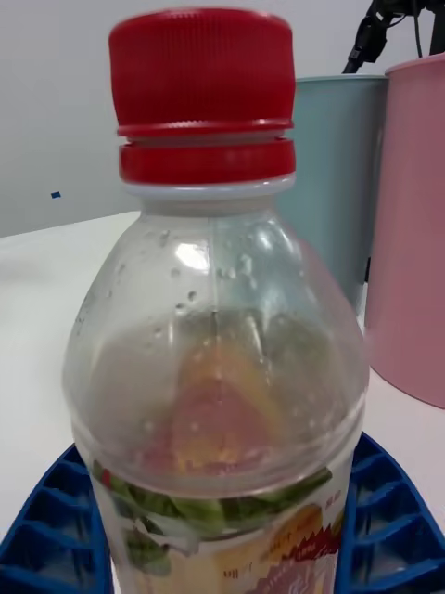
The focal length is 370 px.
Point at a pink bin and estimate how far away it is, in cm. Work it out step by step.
Location: (405, 314)
Edge pixels: (405, 64), (405, 391)
Apparent size = 391 − 64 = 327 px
True size ≈ 22.2 cm
Distance = focal length × true size / apparent size = 370 × 22.2 / 327 = 25.1 cm
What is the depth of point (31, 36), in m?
1.102
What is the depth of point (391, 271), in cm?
26.3
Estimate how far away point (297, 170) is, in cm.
28.7
